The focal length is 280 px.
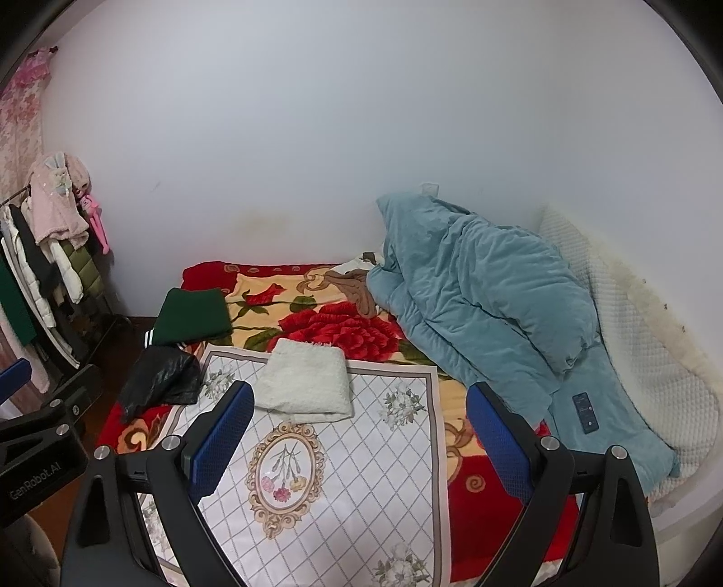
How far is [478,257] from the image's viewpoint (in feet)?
2.669

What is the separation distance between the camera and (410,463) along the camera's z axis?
63.1 cm

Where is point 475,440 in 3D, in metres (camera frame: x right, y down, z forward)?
(0.336, 0.372, 0.677)

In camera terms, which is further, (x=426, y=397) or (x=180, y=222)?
(x=180, y=222)

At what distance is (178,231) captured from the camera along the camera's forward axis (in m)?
1.270

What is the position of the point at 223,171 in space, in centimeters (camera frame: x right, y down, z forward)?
(-62.5, -64.0, 108.8)

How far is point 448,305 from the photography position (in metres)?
0.884

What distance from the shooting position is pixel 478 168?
3.495 feet

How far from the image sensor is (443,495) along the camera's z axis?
0.551 meters

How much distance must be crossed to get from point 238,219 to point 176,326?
61.4cm

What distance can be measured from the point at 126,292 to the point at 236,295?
1149mm

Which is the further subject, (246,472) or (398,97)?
(398,97)

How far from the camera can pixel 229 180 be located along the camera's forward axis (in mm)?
1119

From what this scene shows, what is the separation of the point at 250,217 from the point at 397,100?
867mm

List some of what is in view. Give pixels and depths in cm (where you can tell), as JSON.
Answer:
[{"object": "phone", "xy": [585, 412], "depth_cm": 62.4}, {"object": "white quilted pillow", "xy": [633, 343]}]

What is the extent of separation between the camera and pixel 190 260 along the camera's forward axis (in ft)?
4.542

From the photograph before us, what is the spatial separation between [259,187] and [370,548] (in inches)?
54.54

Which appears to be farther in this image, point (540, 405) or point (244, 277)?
point (244, 277)
